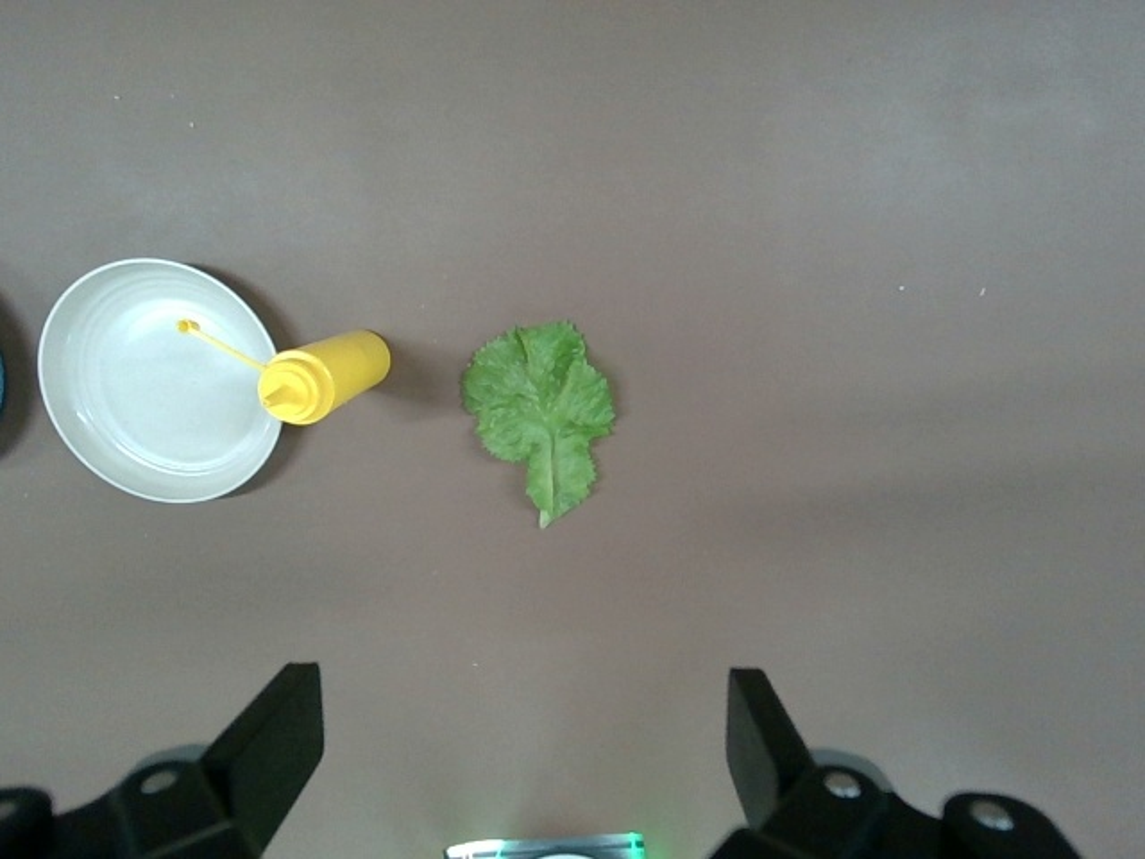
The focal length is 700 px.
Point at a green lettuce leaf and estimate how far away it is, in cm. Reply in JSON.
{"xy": [539, 401], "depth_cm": 56.1}
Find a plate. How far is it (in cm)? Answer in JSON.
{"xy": [156, 410], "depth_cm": 57.7}
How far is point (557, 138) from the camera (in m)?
0.528
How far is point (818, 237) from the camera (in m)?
0.542
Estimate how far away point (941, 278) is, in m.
0.548
